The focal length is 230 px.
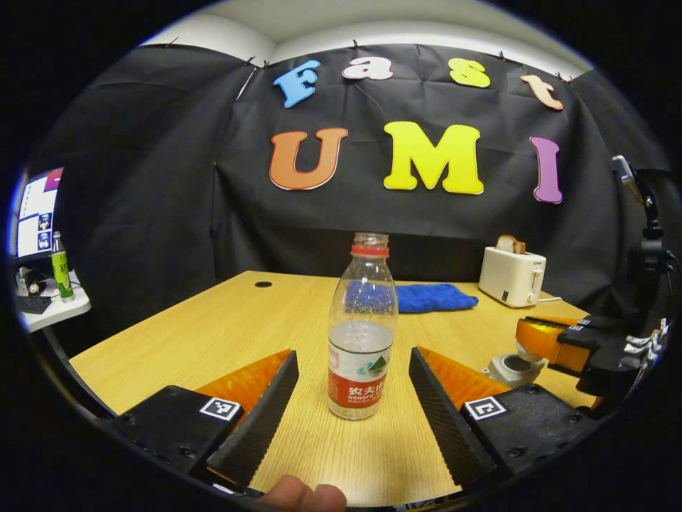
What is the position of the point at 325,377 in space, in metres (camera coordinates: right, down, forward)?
(-0.024, 0.181, 0.259)

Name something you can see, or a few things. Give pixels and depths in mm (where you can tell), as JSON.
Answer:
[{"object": "wooden table", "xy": [204, 334], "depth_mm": 332}, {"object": "monitor", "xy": [37, 213]}, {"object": "green bottle", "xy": [61, 274]}, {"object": "white teapot", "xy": [509, 368], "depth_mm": 185}, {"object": "clear water bottle", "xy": [361, 334]}]

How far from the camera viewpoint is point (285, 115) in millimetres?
765

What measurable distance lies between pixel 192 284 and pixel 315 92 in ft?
3.367

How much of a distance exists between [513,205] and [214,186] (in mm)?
1152

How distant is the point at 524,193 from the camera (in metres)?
0.584

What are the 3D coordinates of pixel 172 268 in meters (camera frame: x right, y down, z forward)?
(-0.612, 0.045, 0.653)

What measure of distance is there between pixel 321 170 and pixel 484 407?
82.1cm

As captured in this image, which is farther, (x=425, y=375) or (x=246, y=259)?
(x=246, y=259)

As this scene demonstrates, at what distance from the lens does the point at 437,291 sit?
0.535 meters

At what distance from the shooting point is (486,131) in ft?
1.948

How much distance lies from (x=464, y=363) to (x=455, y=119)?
882 millimetres

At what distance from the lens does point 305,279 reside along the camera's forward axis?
73.0 centimetres

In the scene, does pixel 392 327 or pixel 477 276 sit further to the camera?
pixel 477 276

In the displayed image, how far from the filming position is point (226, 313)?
0.429 metres

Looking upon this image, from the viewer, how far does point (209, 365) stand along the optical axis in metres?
0.252

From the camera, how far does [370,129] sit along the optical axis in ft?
2.305

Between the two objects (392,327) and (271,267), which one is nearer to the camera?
(392,327)
